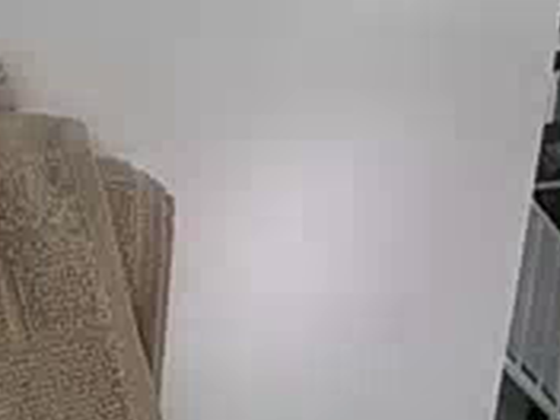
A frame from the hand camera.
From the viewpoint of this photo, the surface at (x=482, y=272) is 17 in away.
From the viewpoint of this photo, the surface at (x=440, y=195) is 17 in away.
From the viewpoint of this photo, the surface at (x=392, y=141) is 16 in away.
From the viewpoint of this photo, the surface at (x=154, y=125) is 11 in away.
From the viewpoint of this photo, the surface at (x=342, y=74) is 15 in away.
